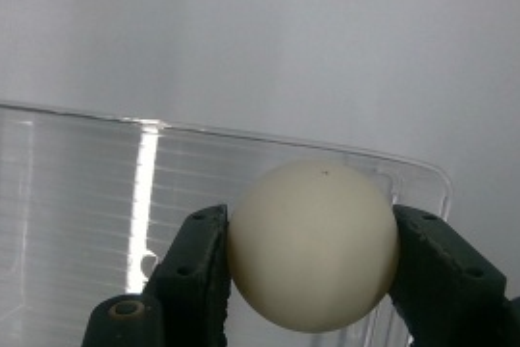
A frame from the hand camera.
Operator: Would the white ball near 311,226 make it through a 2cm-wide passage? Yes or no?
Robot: no
